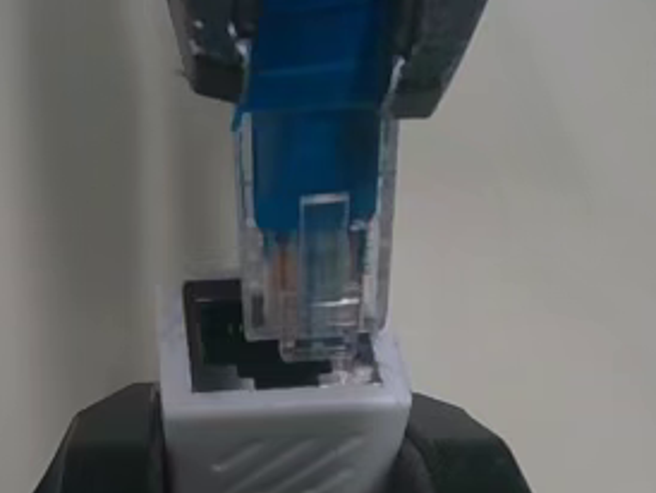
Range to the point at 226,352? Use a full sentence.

The distance from the camera to the point at 226,352 is 7.9cm.

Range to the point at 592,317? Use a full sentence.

The distance from the camera to the point at 592,317 is 12.1cm.

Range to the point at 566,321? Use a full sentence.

The distance from the camera to the point at 566,321 is 12.0cm.

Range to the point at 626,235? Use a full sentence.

The distance from the camera to the point at 626,235 is 13.1cm.

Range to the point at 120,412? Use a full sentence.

The distance from the camera to the point at 120,412 is 7.9cm.

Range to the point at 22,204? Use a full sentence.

The distance from the camera to the point at 22,204 is 12.2cm.

